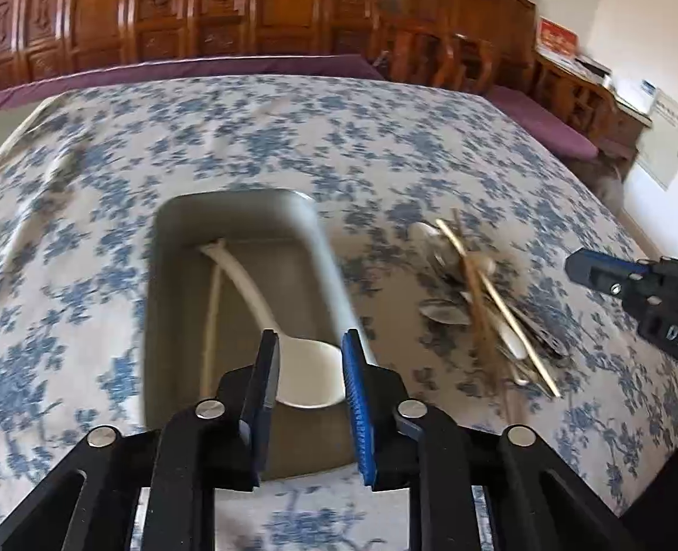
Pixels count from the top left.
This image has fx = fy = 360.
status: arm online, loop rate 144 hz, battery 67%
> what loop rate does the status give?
144 hz
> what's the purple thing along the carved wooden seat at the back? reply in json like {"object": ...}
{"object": "seat cushion"}
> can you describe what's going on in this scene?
a black gripper is held over a table covered with a blue and white floral cloth, where a grey container holds a large white spoon and a thin stick. a pile of spoons and sticks lies to the right, and part of another black gripper shows at the right edge. behind the table there's carved wooden furniture with purple cushions.
> Distance to the grey metal tray at (173, 275) exceeds distance to the white spoon at (306, 370) by how much (centimeters)? Roughly is fine. Write numbers in words.
Four centimetres.
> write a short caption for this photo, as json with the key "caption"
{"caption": "a robot gripper reaching over a table with utensils on a floral tablecloth"}
